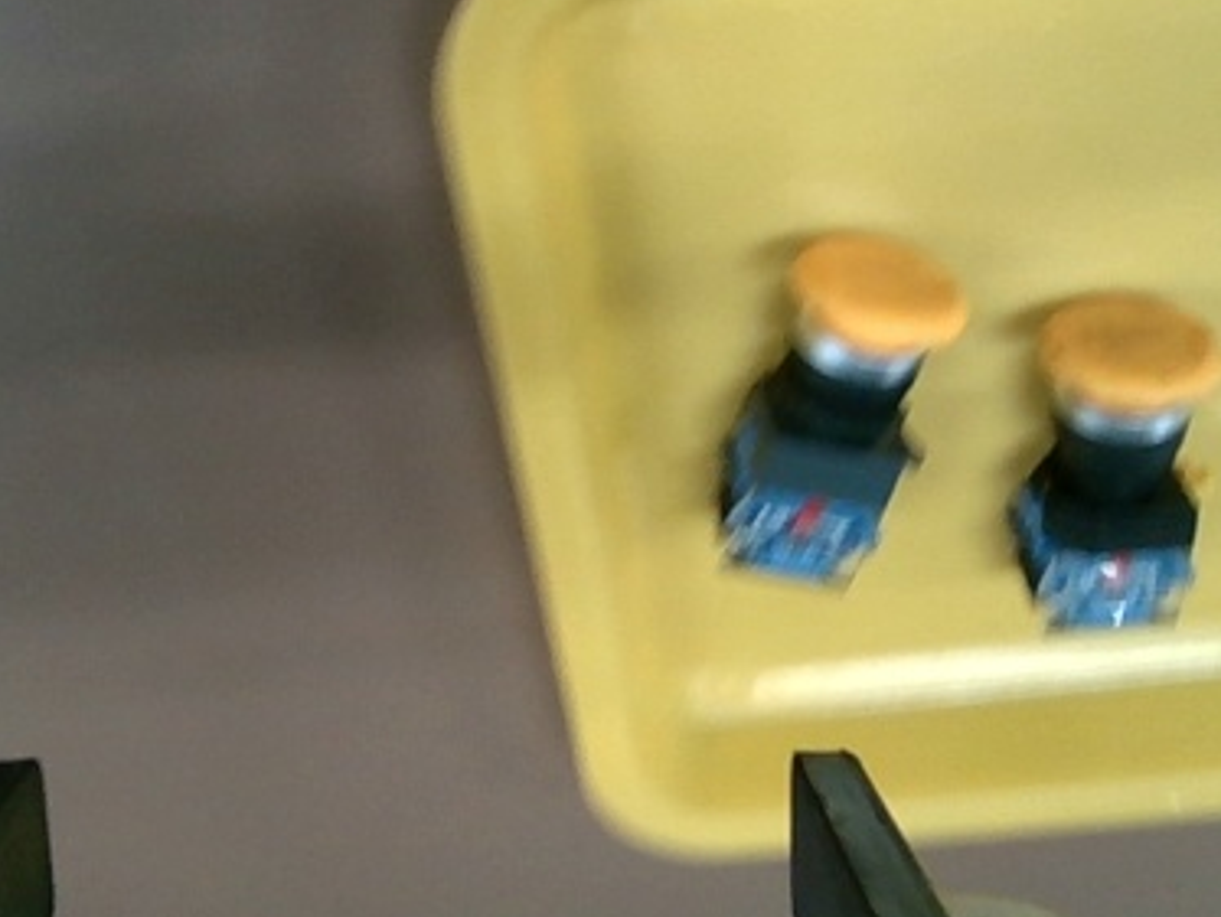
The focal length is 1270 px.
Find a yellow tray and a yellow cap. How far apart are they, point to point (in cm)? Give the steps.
Yellow tray: at (1203, 53), depth ≈ 26.9 cm
Yellow cap: at (870, 288), depth ≈ 27.9 cm
Difference in the image plane ≈ 8.5 cm
Depth difference = 27.9 - 26.9 = 1.0 cm
Straight-line distance = sqrt(difference in the image plane^2 + depth difference^2) = sqrt(8.5^2 + 1.0^2) = 8.6 cm
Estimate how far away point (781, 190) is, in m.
0.289
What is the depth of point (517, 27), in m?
0.245
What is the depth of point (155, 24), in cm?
27.4
